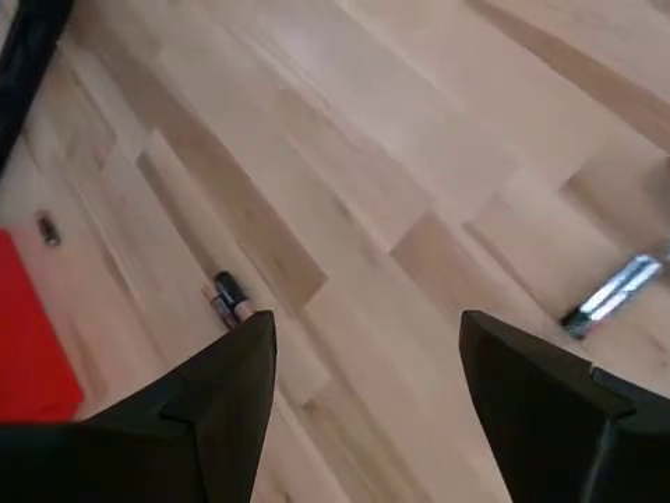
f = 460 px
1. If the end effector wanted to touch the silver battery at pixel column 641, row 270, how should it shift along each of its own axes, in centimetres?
right 12.7 / down 2.3 / forward 9.1
